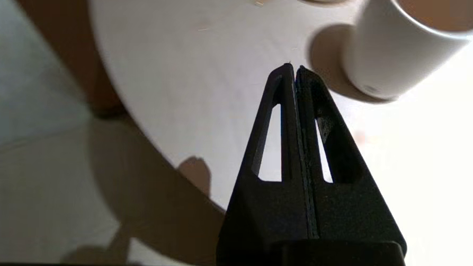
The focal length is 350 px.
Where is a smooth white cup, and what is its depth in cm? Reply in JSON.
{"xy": [426, 12], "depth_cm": 27.2}
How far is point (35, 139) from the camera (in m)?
1.000
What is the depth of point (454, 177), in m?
0.281
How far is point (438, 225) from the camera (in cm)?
26.1
